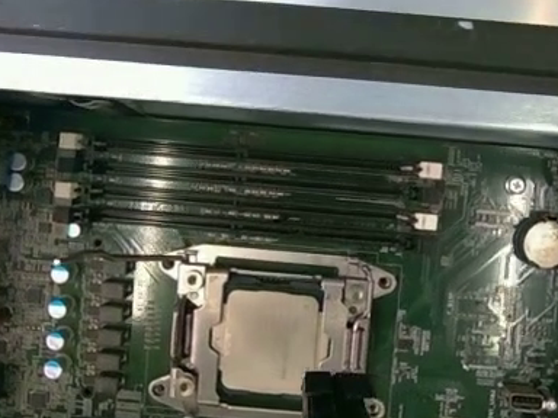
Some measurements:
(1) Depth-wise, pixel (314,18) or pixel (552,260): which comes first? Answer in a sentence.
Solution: Pixel (314,18) is the nearer one.
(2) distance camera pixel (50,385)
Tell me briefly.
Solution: Looks like 264 millimeters.
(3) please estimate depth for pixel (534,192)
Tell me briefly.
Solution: Looks like 246 millimeters.
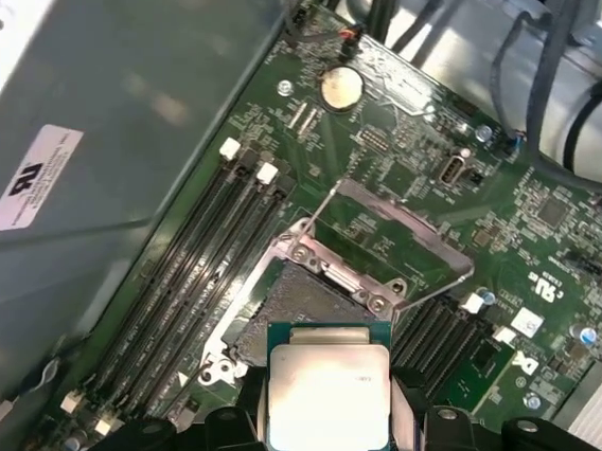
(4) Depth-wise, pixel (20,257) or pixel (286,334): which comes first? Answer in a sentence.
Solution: Pixel (20,257) is the nearer one.
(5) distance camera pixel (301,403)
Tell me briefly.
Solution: Looks like 148 millimeters.
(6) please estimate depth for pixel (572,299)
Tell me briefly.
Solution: Looks like 212 millimeters.
